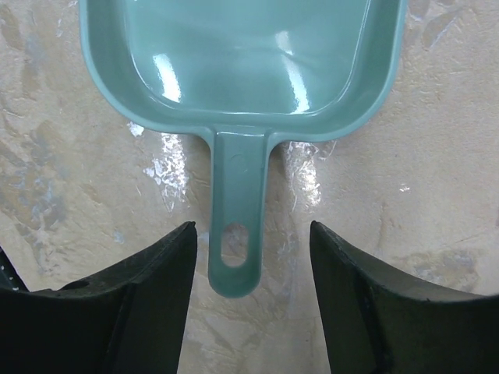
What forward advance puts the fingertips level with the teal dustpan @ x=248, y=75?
6.9 centimeters.
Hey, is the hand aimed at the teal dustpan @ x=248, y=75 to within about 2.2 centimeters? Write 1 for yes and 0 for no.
0
